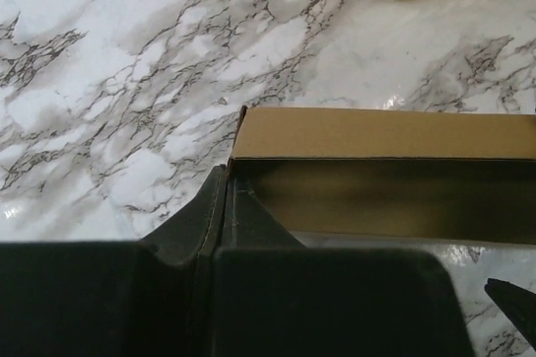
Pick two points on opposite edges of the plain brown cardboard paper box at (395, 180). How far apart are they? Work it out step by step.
Actual size: about 5.4 cm
Edge pixels: (393, 236), (398, 111)
Size in the image = sqrt((398 - 393)^2 + (236 - 111)^2) = 125 px
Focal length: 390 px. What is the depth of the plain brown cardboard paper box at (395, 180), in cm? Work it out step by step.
Depth = focal length * actual size / size in the image = 390 * 5.4 / 125 = 16.8 cm
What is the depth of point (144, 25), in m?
0.286
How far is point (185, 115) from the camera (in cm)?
26.4
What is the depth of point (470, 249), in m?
0.231
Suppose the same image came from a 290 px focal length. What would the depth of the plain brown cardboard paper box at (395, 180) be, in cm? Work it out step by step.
Depth = focal length * actual size / size in the image = 290 * 5.4 / 125 = 12.5 cm
